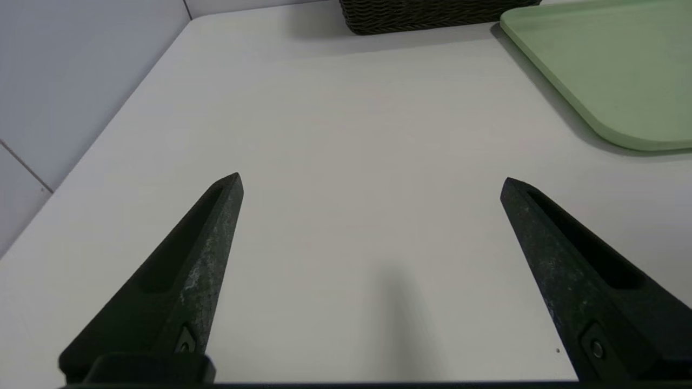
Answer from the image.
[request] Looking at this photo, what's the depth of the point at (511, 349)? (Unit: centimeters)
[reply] 16.6 cm.
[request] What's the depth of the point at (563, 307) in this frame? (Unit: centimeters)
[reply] 8.6 cm.
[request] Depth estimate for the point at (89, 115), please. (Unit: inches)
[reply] 13.2 in.
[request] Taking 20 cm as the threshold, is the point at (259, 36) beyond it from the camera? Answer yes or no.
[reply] Yes.
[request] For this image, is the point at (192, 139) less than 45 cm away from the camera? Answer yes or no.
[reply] Yes.
